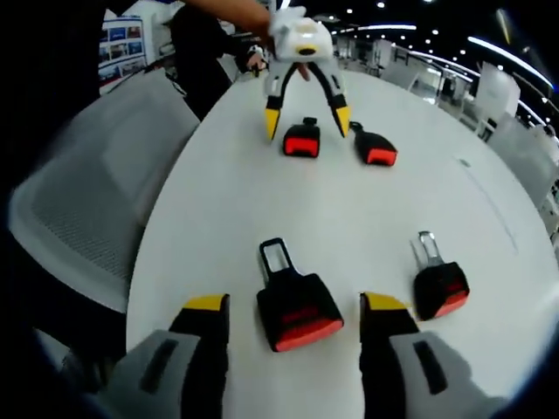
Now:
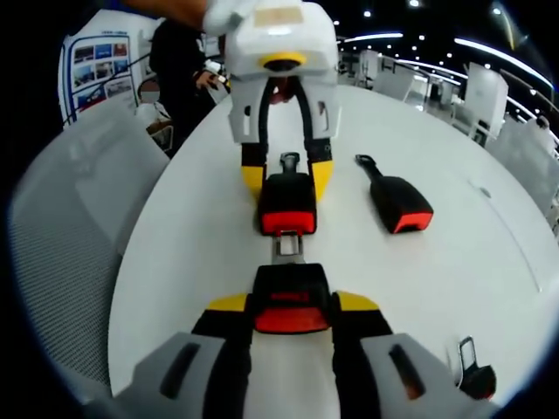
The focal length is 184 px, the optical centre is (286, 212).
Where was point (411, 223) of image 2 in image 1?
[380, 158]
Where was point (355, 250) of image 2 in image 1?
[339, 170]
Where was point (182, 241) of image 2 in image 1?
[219, 164]
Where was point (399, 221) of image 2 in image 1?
[370, 153]
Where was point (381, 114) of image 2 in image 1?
[381, 98]
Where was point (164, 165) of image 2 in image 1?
[195, 126]
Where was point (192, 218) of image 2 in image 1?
[226, 152]
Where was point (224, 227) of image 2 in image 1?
[251, 156]
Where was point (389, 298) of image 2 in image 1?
[361, 197]
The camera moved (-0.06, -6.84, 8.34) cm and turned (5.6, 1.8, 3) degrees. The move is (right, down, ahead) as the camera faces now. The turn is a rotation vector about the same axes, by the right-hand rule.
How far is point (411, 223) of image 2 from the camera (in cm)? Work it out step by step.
In image 1: (380, 158)
Lens distortion: too large to triangulate
Depth ≈ 14.3 cm
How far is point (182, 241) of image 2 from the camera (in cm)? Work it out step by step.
In image 1: (219, 164)
Lens distortion: too large to triangulate
Depth ≈ 16.3 cm
